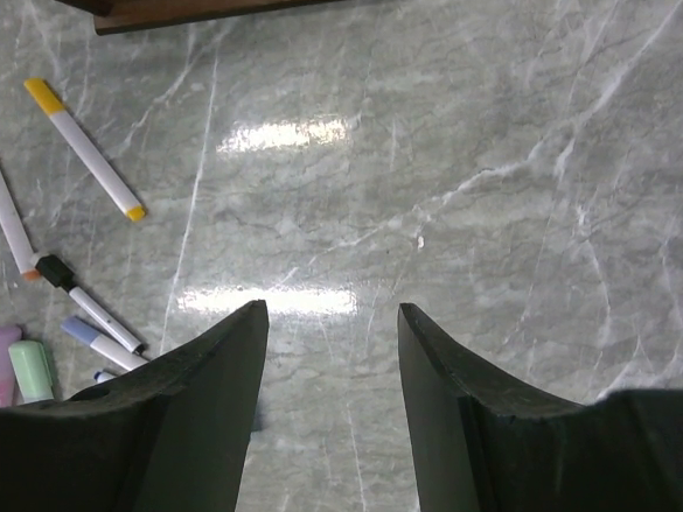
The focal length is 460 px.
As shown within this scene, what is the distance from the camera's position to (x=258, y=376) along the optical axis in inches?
5.48

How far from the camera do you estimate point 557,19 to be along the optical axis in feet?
0.785

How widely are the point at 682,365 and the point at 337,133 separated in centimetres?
24.3

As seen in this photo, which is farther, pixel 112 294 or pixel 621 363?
pixel 112 294

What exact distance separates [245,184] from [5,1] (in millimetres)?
217

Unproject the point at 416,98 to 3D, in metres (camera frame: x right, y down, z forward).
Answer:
(0.043, -0.092, 0.266)

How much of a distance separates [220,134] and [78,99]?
112 millimetres

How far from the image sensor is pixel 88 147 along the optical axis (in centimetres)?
32.1

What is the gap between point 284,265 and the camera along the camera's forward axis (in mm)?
310

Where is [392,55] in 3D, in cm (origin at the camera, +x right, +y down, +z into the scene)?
(3.0, -11.6, 26.4)

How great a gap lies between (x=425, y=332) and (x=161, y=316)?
0.921ft

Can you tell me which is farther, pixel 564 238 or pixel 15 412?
pixel 564 238

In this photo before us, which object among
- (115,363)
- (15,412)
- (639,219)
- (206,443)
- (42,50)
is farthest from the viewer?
(115,363)

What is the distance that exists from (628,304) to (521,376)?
75 millimetres

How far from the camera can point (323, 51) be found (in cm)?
27.3

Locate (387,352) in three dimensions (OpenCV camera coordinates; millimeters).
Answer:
(30, 64, 304)

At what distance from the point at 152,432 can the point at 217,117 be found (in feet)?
0.874

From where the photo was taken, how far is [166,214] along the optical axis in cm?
32.4

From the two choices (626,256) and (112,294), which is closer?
(626,256)

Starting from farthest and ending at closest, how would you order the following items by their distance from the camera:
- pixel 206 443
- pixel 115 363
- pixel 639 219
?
pixel 115 363 → pixel 639 219 → pixel 206 443

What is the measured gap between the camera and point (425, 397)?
0.313 ft

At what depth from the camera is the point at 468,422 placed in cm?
6.3

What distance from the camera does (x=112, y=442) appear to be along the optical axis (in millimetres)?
55
